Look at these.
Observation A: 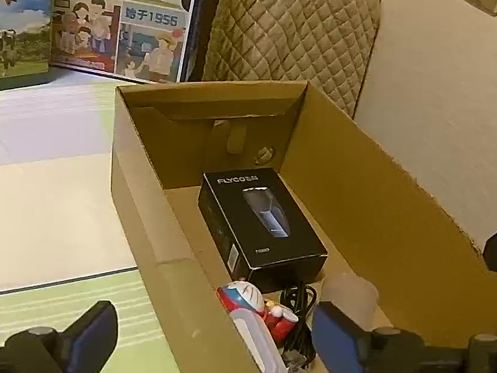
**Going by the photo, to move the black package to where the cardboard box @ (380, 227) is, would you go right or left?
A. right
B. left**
A. right

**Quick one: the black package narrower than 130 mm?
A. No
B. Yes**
B. Yes

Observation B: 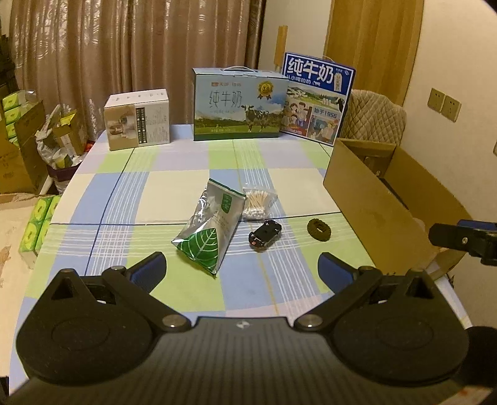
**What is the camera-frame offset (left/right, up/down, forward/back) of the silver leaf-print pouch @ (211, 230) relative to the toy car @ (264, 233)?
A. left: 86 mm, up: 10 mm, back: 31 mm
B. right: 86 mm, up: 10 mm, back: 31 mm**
A. left: 86 mm, up: 10 mm, back: 31 mm

